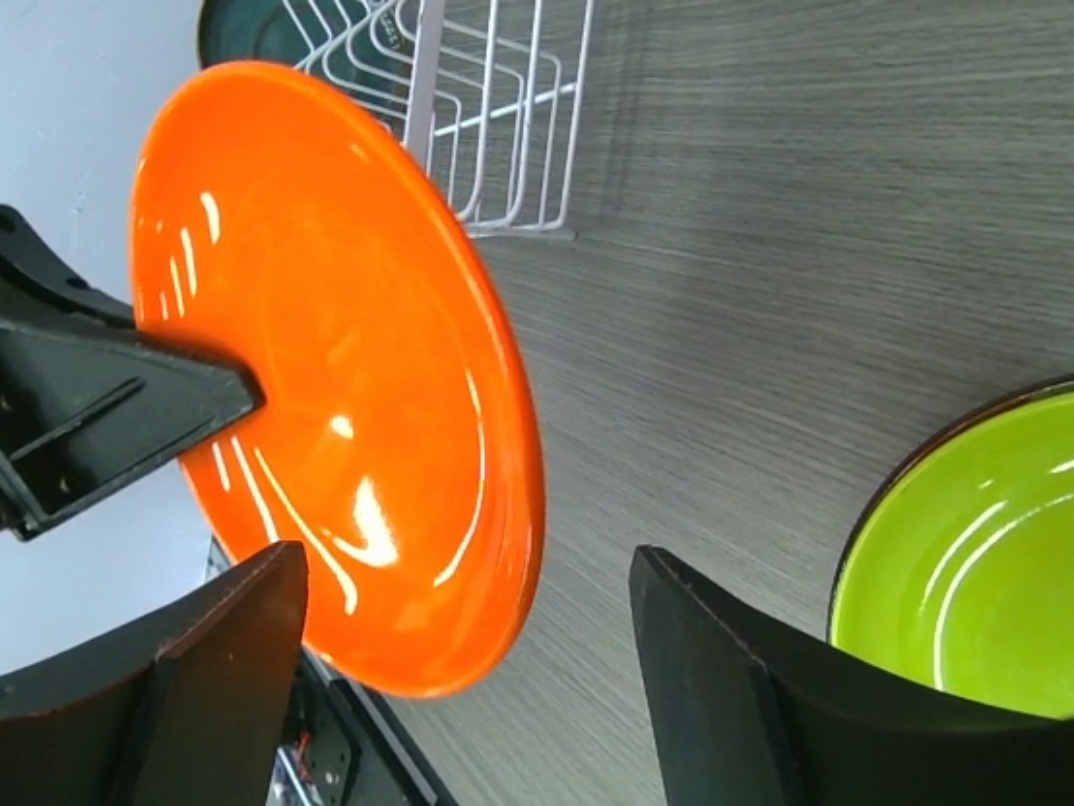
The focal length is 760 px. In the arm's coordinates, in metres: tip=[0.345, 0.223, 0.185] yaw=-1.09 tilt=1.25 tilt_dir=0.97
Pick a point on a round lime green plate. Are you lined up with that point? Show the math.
Round lime green plate: at (966, 591)
Where the gripper would land, going straight down: (500, 555)
Error right in the picture ≈ 0.026 m
Error up in the picture ≈ -0.010 m
Picture right, in the arm's axes = (cos(yaw), sin(yaw)) = (cos(-1.09), sin(-1.09)) = (0.462, -0.887)
Picture up, in the arm's axes = (-sin(yaw), cos(yaw)) = (0.887, 0.462)
Move = error right · picture right + error up · picture up = 0.026 · (0.462, -0.887) + (-0.010) · (0.887, 0.462) = (0.003, -0.028) m
Goal = tip + move = (0.345, 0.223) + (0.003, -0.028) = (0.348, 0.195) m
Length of the move = √(0.003² + (-0.028)²) = 0.028 m
Lined up (within 0.02 m)? 0.028 ≥ 0.02, so no
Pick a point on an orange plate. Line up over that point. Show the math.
Orange plate: at (297, 252)
Where the gripper would land, going straight down: (500, 555)
Error right in the picture ≈ -0.047 m
Error up in the picture ≈ 0.073 m
Picture right, in the arm's axes = (cos(yaw), sin(yaw)) = (cos(-1.09), sin(-1.09)) = (0.462, -0.887)
Picture up, in the arm's axes = (-sin(yaw), cos(yaw)) = (0.887, 0.462)
Move = error right · picture right + error up · picture up = -0.047 · (0.462, -0.887) + 0.073 · (0.887, 0.462) = (0.043, 0.075) m
Goal = tip + move = (0.345, 0.223) + (0.043, 0.075) = (0.388, 0.298) m
Length of the move = √(0.043² + 0.075²) = 0.086 m
Already lined up (within 0.02 m)? 0.086 ≥ 0.02, so no
